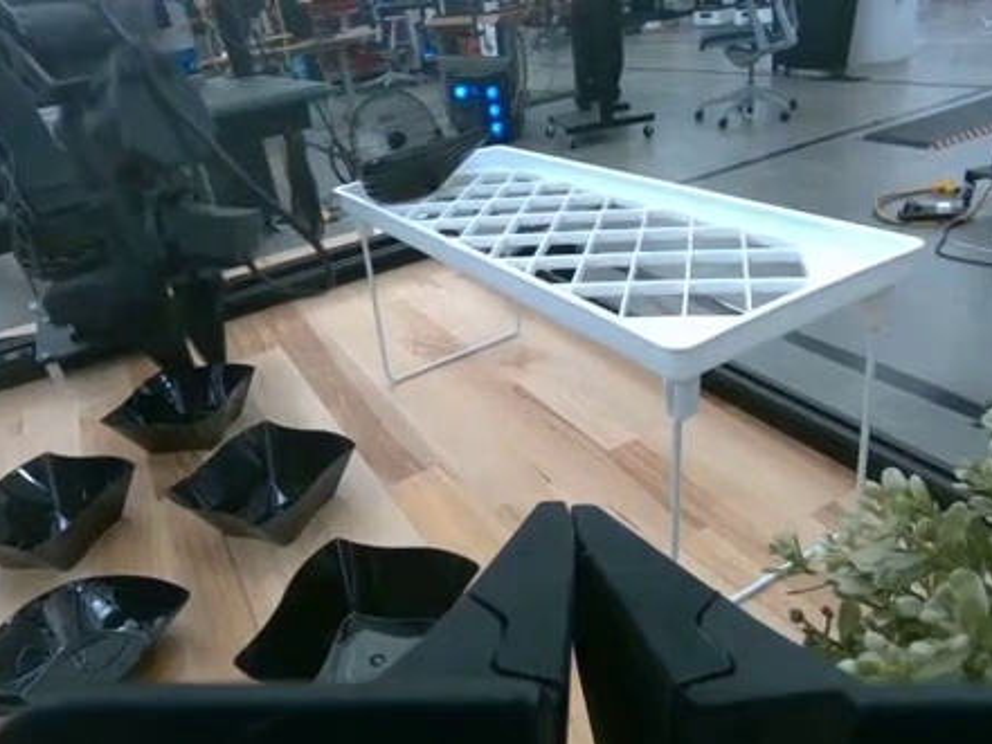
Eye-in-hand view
Prompt: whats the distance to the white lattice rack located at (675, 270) from the gripper fingers
No need to be exact. Reply in plain English.
Response: Estimated at 241 millimetres.

Prompt: left or right of the gripper, the dark plate located at (82, 632)? Reply in plain English.
Response: Pretty sure it's left.

Prompt: Robot self-check: advance 100 millimetres in gripper direction; still short of the dark plate located at (82, 632)? Yes or no?
Response: yes

Prompt: In the tool frame, where vertically is the dark plate located at (82, 632) compared with the gripper's line of pointing? No need to be exact. Reply in plain English.
Response: Should be 174 millimetres down.

